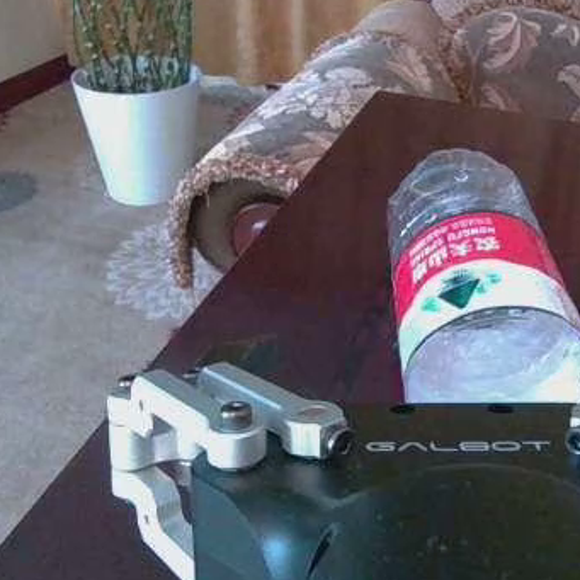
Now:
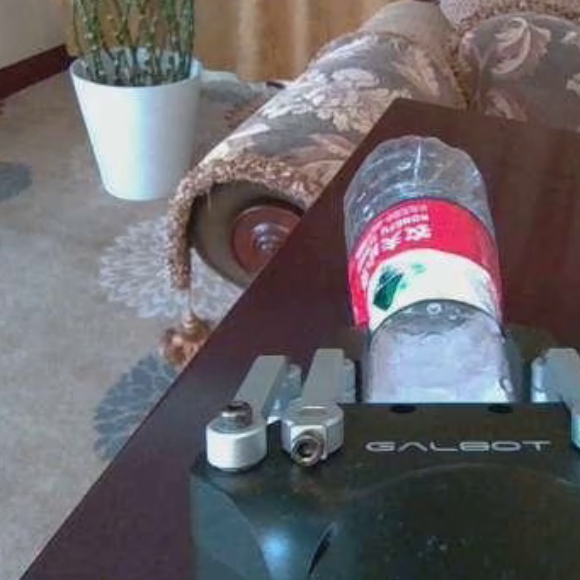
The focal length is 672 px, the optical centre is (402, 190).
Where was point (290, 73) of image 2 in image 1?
[286, 75]
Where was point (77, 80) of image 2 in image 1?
[78, 89]
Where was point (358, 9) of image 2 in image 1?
[353, 10]
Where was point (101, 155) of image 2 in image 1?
[104, 162]
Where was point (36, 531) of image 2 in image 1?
hidden
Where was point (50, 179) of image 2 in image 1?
[55, 187]
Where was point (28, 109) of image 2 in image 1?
[32, 120]
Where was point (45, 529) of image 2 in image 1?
hidden
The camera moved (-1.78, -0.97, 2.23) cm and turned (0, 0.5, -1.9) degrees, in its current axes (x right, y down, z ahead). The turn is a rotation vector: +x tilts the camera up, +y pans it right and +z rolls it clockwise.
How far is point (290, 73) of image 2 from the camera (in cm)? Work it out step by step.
Same point in image 1: (286, 75)
Lens distortion: small
Without the rotation = (286, 75) rotated by (0, -0.5, 1.9) degrees = (284, 71)
Parallax in x = 284 - 290 = -6 px, too small to triangulate
Depth ≈ 238.6 cm
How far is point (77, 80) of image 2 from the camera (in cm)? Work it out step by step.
Same point in image 1: (78, 89)
Lens distortion: small
Without the rotation = (78, 89) rotated by (0, -0.5, 1.9) degrees = (74, 78)
Parallax in x = 74 - 77 = -3 px, too small to triangulate
Depth ≈ 167.9 cm
